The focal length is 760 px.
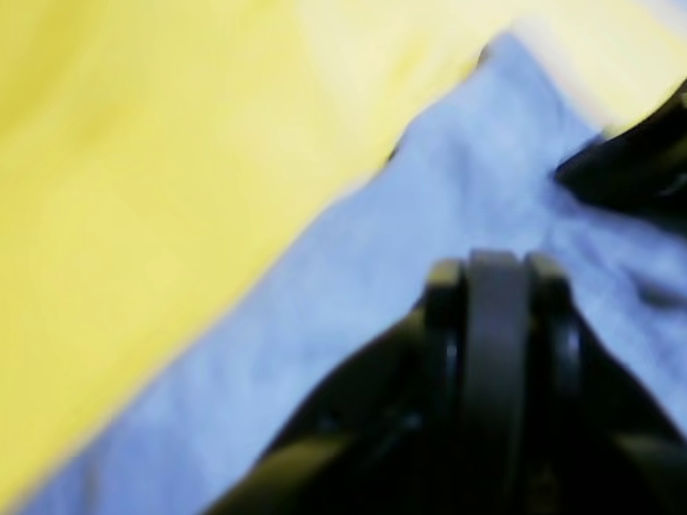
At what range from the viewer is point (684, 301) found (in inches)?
13.44

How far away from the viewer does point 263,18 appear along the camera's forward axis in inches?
14.04

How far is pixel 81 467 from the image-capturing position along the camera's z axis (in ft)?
0.688

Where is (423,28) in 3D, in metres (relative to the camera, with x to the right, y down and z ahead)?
(0.045, -0.121, 0.418)

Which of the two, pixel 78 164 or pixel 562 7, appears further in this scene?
pixel 562 7

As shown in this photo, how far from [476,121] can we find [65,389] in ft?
0.730

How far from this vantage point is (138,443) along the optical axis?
0.218 meters

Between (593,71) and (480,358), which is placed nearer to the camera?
(480,358)

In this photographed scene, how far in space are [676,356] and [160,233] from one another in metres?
0.227

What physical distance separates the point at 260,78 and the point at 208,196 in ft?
0.238

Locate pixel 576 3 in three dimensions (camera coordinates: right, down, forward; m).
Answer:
(0.164, -0.177, 0.528)

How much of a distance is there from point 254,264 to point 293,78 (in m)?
0.106

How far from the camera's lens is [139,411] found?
22.3 centimetres

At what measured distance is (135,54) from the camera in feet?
1.002

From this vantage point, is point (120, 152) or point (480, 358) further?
point (120, 152)

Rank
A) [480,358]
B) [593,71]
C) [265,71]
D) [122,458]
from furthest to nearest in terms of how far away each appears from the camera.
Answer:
[593,71] > [265,71] > [122,458] > [480,358]

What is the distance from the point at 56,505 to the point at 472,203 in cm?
20.4

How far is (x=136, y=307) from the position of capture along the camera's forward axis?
0.245 metres

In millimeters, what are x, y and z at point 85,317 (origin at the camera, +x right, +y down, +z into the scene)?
(-73, 18, 236)

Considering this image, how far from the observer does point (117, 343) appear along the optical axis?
236 mm

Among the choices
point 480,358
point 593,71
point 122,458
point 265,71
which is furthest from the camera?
point 593,71

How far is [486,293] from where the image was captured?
0.329ft

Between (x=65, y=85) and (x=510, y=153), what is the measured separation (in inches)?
7.42
